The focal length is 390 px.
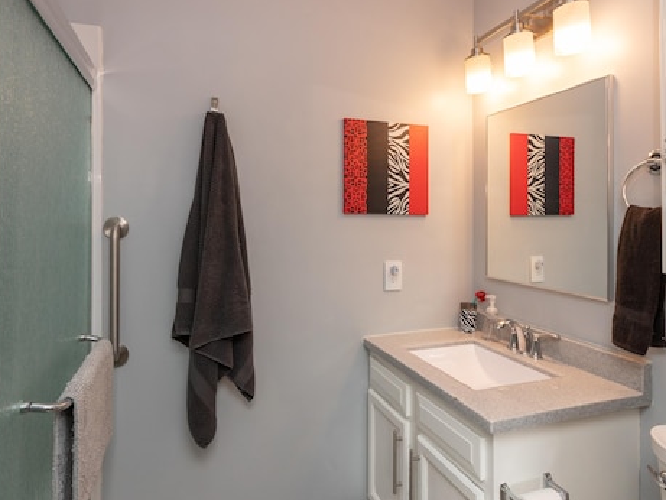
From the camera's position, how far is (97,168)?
1402 millimetres

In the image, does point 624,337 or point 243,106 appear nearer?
point 624,337

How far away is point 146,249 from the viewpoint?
1.48 m

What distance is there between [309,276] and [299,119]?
2.22 feet

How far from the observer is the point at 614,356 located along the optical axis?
131 cm

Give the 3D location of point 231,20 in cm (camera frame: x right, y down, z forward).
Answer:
(-41, -93, 154)

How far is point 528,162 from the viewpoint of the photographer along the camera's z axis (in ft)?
5.42

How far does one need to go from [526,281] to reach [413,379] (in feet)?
2.18

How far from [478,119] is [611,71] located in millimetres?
619

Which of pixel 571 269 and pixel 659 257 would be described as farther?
pixel 571 269

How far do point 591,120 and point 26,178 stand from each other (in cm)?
170

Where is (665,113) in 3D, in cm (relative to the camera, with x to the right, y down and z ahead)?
(83, -35, 102)

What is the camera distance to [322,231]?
171 centimetres

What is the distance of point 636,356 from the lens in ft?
4.20

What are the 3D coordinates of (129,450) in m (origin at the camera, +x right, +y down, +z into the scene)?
(-0.78, 0.76, 1.48)

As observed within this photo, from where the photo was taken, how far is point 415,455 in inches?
56.6

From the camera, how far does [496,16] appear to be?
1.78m

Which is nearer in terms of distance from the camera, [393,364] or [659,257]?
[659,257]

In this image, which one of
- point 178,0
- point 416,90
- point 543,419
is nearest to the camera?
point 543,419

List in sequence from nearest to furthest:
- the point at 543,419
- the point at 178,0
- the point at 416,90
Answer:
1. the point at 543,419
2. the point at 178,0
3. the point at 416,90

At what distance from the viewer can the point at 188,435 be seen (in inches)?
61.2

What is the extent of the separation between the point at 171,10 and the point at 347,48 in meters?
0.74

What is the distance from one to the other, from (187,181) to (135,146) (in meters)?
0.23
